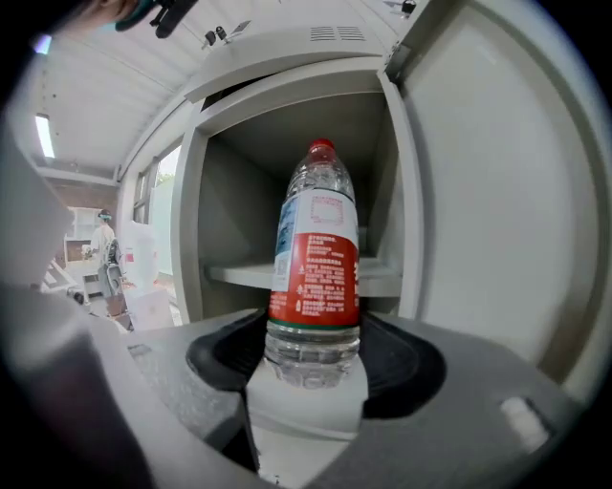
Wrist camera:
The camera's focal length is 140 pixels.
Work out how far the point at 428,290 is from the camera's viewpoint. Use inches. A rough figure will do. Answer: 3 in
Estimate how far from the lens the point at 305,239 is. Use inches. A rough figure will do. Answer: 4 in
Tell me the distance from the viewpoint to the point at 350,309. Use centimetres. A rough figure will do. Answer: 8 cm
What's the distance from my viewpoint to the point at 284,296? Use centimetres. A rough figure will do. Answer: 8 cm
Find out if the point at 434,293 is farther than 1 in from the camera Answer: yes
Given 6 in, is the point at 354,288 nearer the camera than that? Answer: yes
